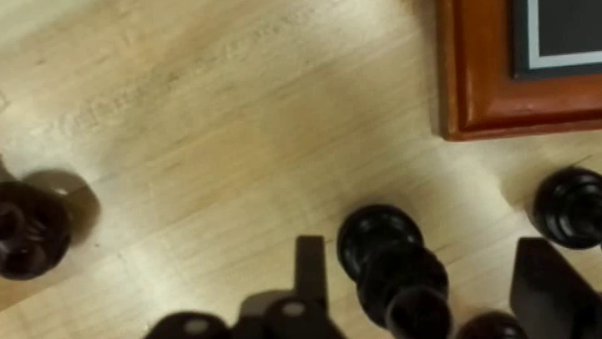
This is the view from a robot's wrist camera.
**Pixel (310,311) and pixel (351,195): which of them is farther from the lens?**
pixel (351,195)

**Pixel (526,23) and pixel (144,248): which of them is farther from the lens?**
pixel (144,248)

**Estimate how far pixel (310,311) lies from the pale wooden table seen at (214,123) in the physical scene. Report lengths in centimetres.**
roughly 11.2 centimetres

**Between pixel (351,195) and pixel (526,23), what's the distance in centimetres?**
roughly 8.1 centimetres

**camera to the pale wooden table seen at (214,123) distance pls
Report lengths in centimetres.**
roughly 21.7 centimetres

